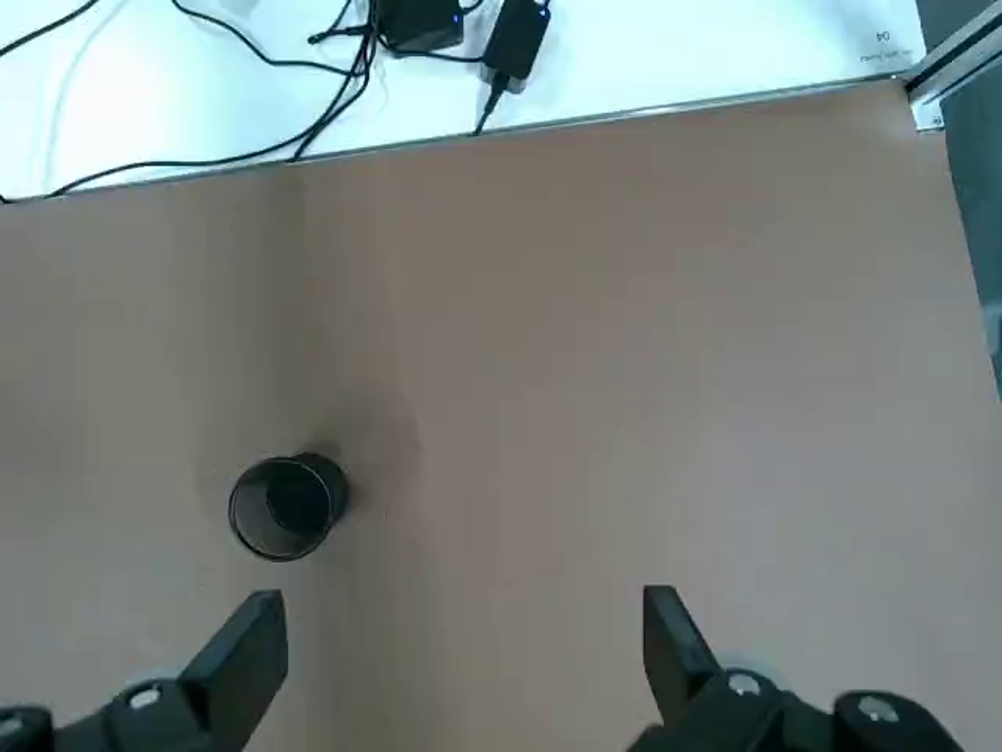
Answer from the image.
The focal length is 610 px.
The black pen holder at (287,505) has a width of 108 millimetres.
